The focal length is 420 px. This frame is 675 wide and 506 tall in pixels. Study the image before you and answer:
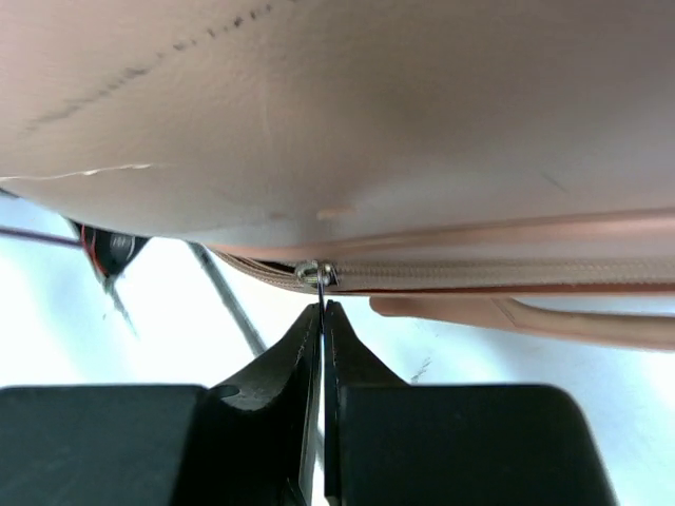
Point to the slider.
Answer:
(314,275)

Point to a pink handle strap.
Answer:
(548, 316)

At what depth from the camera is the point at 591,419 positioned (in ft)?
0.63

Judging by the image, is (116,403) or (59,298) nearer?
(116,403)

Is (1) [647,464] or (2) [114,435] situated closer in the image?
(2) [114,435]

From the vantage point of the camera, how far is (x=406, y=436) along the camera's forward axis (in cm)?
3.1

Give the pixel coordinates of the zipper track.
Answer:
[475,276]

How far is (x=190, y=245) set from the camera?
1.012ft

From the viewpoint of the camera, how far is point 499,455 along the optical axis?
3.0 centimetres

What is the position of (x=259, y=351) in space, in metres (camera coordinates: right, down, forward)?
(-0.051, 0.063, 0.272)

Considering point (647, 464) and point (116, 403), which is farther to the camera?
point (647, 464)

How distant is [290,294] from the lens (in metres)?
0.27

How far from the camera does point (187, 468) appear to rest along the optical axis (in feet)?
0.10

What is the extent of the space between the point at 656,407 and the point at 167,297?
0.30m

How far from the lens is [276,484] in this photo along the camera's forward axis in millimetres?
61

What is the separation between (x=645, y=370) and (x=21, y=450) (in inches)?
8.90

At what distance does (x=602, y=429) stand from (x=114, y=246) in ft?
1.17

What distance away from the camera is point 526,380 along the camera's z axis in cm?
20.5

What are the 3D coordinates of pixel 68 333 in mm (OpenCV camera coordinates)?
(-237, 68, 361)
